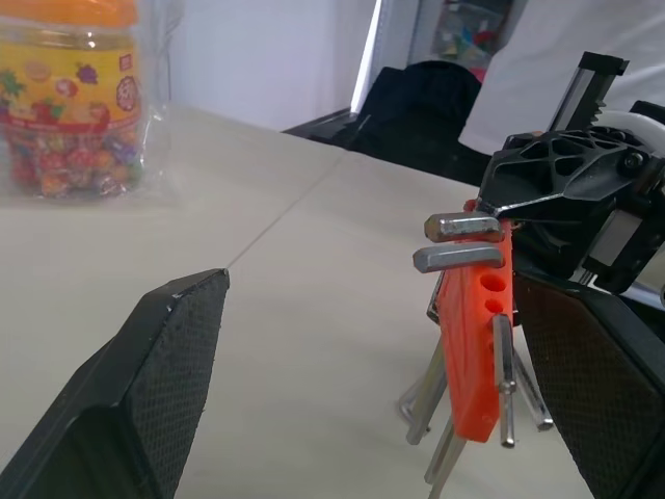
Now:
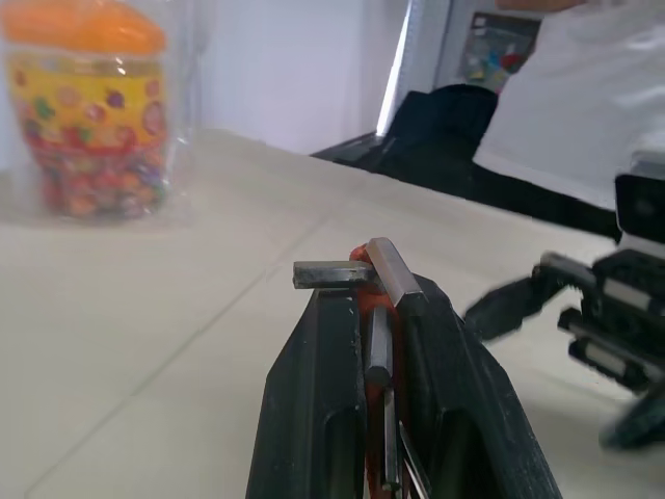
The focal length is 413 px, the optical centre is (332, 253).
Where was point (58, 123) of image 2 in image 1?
[27, 98]
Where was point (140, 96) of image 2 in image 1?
[113, 70]
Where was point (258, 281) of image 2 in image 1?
[240, 258]
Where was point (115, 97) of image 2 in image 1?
[87, 71]
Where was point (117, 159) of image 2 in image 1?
[91, 136]
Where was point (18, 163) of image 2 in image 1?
out of view
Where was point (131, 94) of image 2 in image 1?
[103, 68]
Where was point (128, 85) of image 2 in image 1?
[99, 59]
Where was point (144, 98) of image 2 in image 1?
[117, 72]
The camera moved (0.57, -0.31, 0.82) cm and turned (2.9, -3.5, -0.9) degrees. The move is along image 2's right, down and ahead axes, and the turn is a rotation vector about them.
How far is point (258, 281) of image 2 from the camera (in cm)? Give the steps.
Same point in image 1: (240, 258)
Lens distortion: small
Without the rotation = (240, 258) rotated by (-2.9, 3.5, 0.9) degrees = (266, 278)
Shift in x = 266 - 258 = 8 px, too small to triangulate
Estimated depth ≈ 38.1 cm
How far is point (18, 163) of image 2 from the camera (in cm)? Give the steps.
Same point in image 1: out of view, so can't triangulate
Estimated depth ≈ 40.3 cm
